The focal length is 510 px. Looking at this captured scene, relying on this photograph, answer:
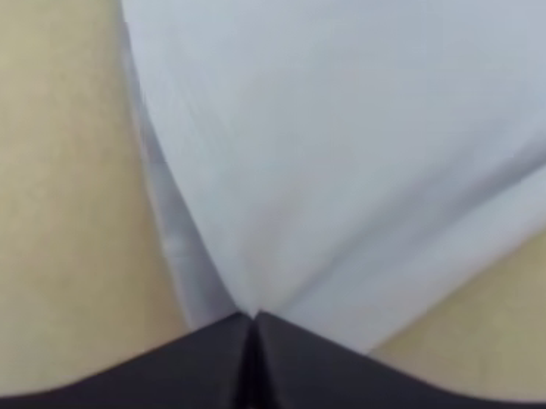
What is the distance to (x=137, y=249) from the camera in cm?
18.5

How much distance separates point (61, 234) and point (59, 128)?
4.1cm

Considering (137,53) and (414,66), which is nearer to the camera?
(137,53)

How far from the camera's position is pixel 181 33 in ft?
0.65

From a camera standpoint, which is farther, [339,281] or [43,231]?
[339,281]

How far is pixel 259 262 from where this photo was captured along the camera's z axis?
19.5cm

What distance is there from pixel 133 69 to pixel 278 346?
14.6 centimetres

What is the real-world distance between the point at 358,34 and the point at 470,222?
0.10m

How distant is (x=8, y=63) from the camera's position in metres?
0.18

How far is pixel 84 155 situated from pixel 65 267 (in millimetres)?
43

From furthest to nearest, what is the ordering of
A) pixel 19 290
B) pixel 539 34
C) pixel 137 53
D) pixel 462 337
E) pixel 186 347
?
pixel 539 34 > pixel 462 337 > pixel 137 53 > pixel 19 290 > pixel 186 347

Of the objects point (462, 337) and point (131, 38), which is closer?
point (131, 38)

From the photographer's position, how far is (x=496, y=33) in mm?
245

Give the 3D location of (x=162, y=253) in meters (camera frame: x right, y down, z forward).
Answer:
(-0.041, 0.019, 0.187)

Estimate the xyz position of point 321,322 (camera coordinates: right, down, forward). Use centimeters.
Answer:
(2.0, 4.7, 19.8)

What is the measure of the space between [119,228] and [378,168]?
110 mm

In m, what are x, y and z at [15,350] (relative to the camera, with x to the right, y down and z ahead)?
(-0.096, 0.056, 0.168)

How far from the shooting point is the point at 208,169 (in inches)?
7.67

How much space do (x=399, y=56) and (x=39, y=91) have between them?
15.9cm

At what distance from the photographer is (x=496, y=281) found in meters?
0.23

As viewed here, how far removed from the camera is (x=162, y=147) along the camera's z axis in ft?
0.63

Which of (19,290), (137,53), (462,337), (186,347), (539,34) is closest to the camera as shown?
(186,347)

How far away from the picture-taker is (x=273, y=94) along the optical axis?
0.20 m
